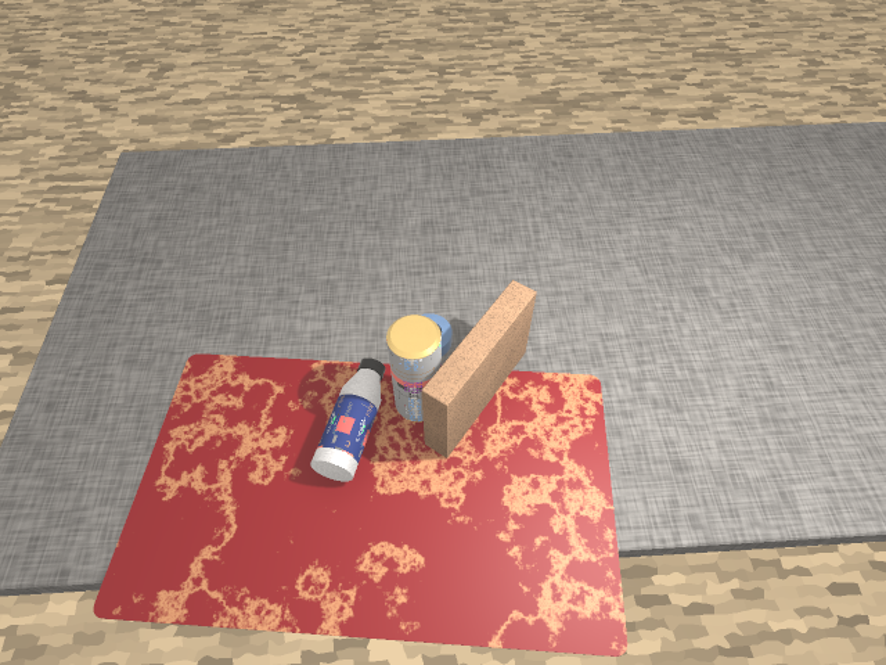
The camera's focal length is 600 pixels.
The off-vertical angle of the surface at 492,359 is 1 degree.
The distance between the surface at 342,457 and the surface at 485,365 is 17 centimeters.
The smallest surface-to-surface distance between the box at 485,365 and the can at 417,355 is 1 centimeter.
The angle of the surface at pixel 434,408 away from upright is 0 degrees.
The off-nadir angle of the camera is 36 degrees.
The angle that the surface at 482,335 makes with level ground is 0 degrees.
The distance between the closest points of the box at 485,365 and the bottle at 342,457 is 6 centimeters.
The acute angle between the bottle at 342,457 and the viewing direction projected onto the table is 15 degrees.
